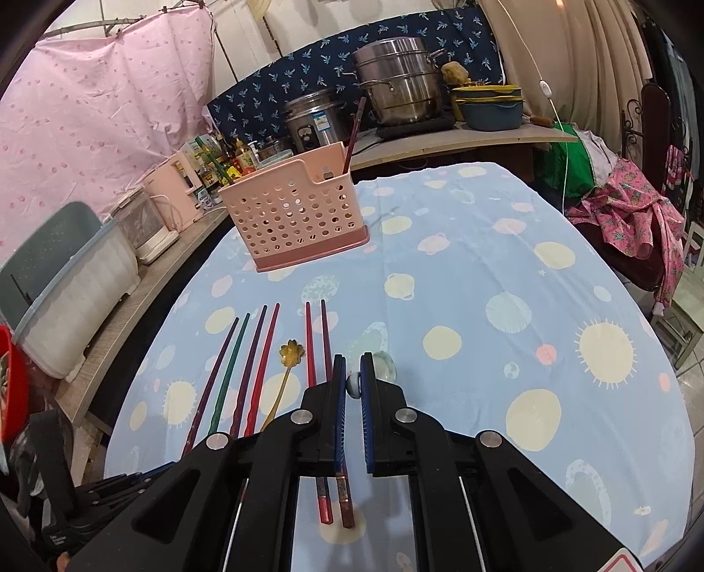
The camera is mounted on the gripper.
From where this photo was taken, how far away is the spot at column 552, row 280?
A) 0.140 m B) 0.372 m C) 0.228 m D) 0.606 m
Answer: C
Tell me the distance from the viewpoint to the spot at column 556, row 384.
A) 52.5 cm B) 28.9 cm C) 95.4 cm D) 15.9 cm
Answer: D
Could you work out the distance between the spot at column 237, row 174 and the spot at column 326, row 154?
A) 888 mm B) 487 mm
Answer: A
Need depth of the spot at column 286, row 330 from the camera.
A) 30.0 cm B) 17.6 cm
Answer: A
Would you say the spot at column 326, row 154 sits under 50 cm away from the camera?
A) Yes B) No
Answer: A
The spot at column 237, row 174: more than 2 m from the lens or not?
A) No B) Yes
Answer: A
